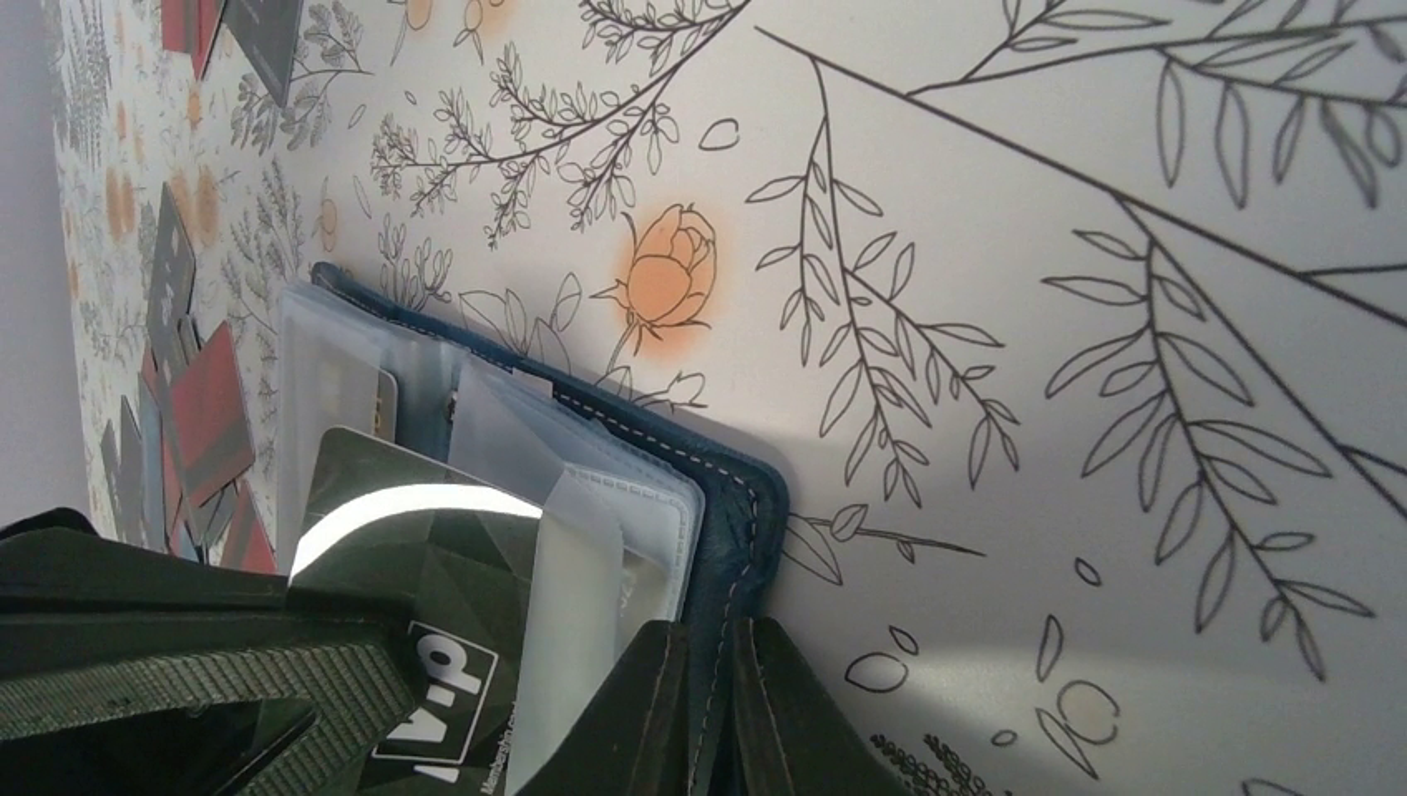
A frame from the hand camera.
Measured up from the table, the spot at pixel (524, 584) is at 16 millimeters.
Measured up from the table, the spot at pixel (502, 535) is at 18 millimeters.
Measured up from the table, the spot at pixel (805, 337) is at 0 millimeters.
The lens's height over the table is 73 millimeters.
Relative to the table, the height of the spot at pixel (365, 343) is 15 millimeters.
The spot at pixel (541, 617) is 15 millimeters above the table.
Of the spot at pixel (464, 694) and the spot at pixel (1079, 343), the spot at pixel (1079, 343) is lower.
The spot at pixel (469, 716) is 20 millimeters above the table.
